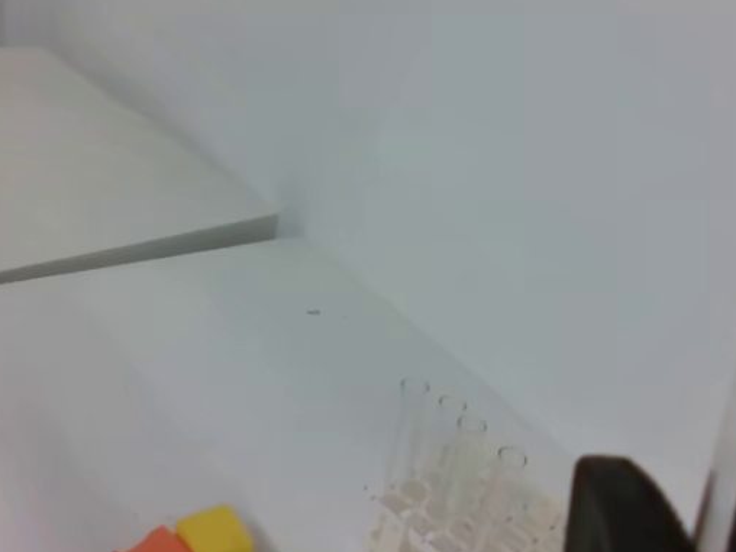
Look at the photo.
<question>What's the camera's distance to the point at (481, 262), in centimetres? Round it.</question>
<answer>I'd say 59 centimetres.</answer>
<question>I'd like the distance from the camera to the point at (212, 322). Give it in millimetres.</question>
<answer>I'd estimate 602 millimetres.</answer>
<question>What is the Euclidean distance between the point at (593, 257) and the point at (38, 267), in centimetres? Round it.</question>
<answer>~38 centimetres</answer>
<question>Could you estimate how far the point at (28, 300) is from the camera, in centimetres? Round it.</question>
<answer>Roughly 58 centimetres from the viewpoint.</answer>
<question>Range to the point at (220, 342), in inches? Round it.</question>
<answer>23 inches.</answer>
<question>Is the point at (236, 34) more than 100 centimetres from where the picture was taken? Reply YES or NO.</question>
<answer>NO.</answer>
